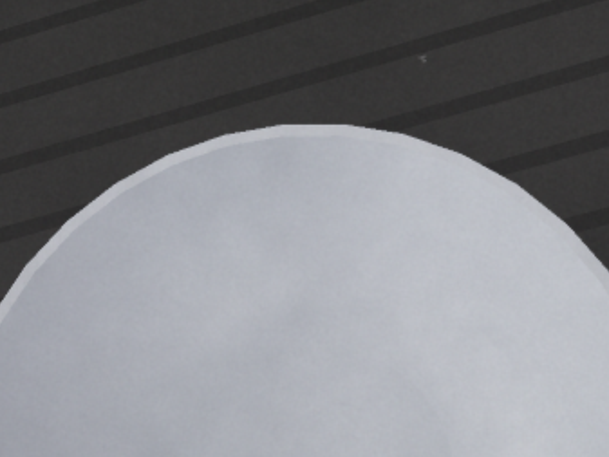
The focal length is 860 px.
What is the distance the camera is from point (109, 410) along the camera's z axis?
0.792 feet

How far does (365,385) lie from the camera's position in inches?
9.55

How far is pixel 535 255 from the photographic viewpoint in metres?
0.208

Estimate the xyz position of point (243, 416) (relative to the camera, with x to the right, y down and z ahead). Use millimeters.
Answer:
(-18, 54, 247)

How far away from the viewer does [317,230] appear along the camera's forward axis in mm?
238

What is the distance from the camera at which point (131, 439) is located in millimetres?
244

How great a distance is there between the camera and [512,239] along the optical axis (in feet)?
0.690

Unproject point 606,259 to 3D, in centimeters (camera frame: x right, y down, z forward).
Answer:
(8.7, 0.9, 24.2)

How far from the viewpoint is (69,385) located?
0.235 metres

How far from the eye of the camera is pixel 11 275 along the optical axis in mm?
276
